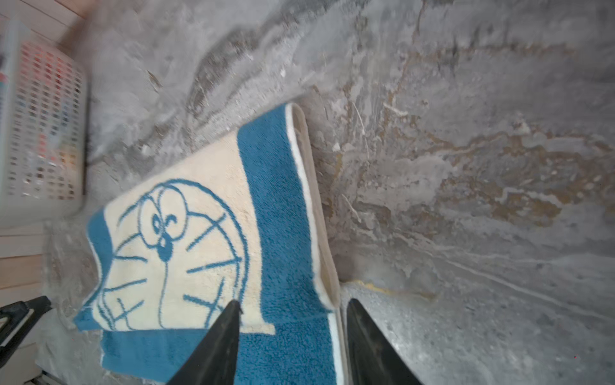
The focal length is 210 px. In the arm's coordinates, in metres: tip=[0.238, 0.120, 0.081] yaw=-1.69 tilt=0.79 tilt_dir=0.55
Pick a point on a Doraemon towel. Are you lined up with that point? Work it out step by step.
Doraemon towel: pixel (214, 234)
Spot straight below the gripper: (329, 284)
Offset right in the image ≈ -0.104 m
Offset up in the image ≈ 0.025 m
Image right, in the arm's axes = (cos(yaw), sin(yaw)) = (cos(-1.69), sin(-1.69)) = (-0.119, -0.993)
Image up, in the arm's axes = (-sin(yaw), cos(yaw)) = (0.993, -0.119)
Move = offset right × image right + offset up × image up = -0.104 × (-0.119, -0.993) + 0.025 × (0.993, -0.119) = (0.037, 0.100) m
Target = tip + move = (0.238, 0.120) + (0.037, 0.100) = (0.275, 0.220) m
Length of the move = √(0.037² + 0.100²) = 0.107 m
Lined up (within 0.02 m)? 0.107 ≥ 0.02, so no
